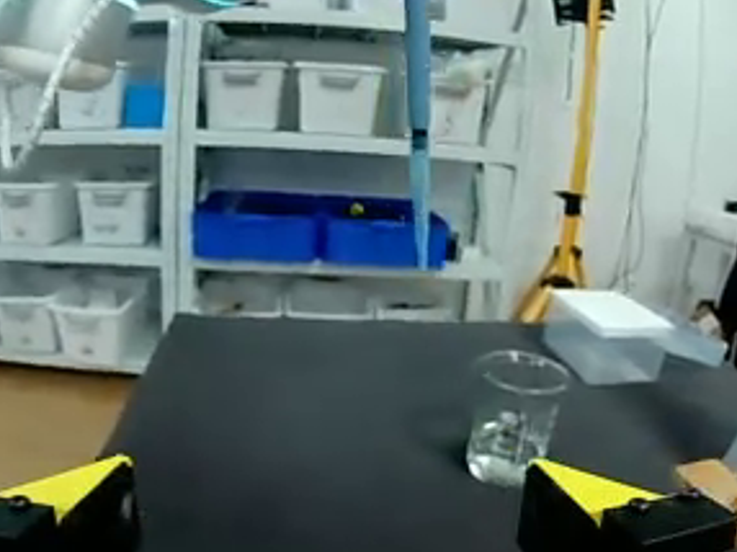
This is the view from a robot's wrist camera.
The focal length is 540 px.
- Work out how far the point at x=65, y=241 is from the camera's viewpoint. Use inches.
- 70.5 in
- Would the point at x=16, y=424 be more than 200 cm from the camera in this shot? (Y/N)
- N
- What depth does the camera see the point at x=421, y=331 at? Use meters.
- 0.656 m
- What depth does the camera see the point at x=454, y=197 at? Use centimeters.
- 235.0 cm
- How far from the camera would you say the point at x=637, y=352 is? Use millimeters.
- 527 mm
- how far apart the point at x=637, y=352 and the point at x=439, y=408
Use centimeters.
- 23.4 cm
